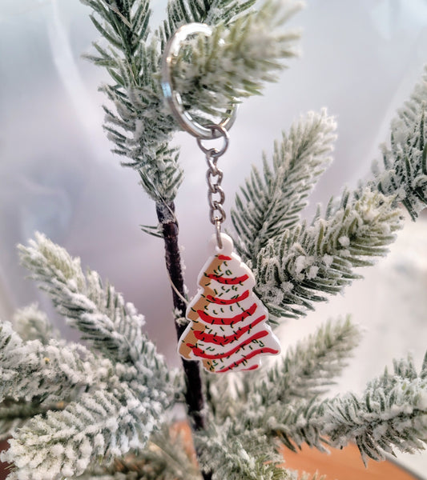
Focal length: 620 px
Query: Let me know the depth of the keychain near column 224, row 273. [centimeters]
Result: 17.0cm
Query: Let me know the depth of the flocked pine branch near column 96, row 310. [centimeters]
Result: 19.0cm
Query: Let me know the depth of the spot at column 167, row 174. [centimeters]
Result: 16.9cm
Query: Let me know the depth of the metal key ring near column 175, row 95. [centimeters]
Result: 13.9cm
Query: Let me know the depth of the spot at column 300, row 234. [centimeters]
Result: 16.2cm
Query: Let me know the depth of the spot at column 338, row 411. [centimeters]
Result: 17.4cm
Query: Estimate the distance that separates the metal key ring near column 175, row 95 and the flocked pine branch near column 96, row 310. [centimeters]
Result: 8.0cm
